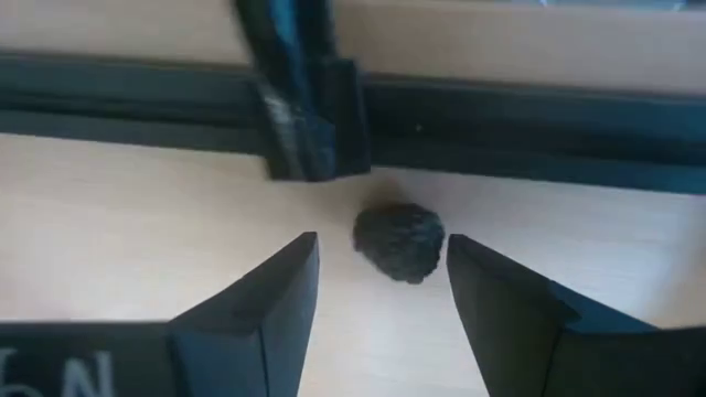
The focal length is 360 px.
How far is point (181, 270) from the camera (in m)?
0.137
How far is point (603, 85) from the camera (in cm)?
9.0
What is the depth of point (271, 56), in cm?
6.6
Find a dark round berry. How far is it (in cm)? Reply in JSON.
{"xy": [399, 242], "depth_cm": 10.1}
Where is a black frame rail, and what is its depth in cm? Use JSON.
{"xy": [224, 108], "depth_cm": 8.6}
